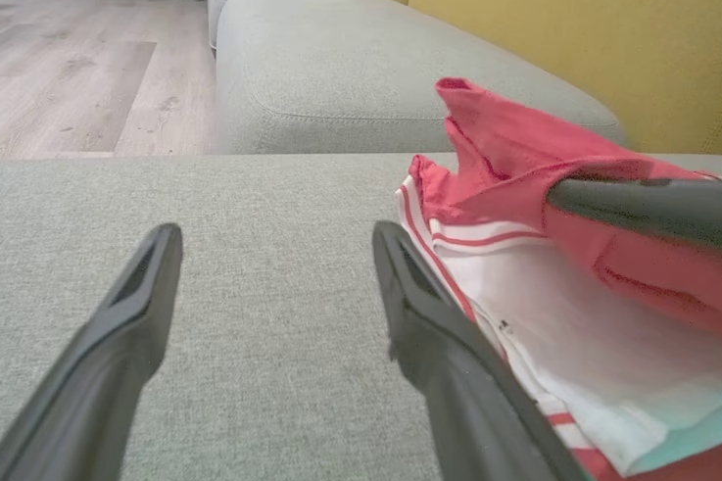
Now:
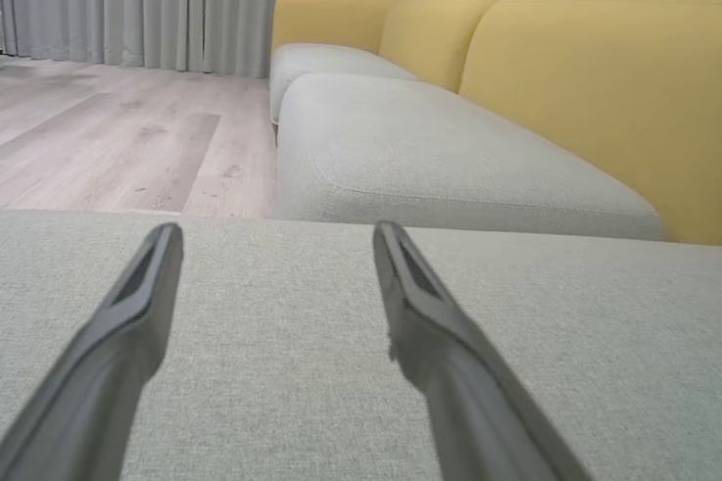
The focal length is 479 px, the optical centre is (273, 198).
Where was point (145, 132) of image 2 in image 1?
[71, 65]
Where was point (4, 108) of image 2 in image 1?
out of view
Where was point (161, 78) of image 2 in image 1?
[88, 5]
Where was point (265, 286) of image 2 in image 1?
hidden
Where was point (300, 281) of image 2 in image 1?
[210, 236]
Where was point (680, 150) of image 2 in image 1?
[643, 52]
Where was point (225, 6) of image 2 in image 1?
out of view
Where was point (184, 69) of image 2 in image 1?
out of view
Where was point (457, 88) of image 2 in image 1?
out of view
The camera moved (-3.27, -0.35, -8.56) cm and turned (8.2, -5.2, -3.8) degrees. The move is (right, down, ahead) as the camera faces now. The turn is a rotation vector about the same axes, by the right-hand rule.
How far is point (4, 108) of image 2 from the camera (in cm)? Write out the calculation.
Match in image 1: out of view, so can't triangulate
Estimated depth ≈ 220.3 cm
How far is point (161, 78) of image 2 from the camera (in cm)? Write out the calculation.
Match in image 1: (88, 5)
Lens distortion: small
Corrected for the turn = (88, 5) rotated by (-8.2, 5.2, 3.8) degrees = (153, 76)
Disparity in x = 153 − 161 = -8 px, too small to triangulate
Estimated depth ≈ 330.0 cm
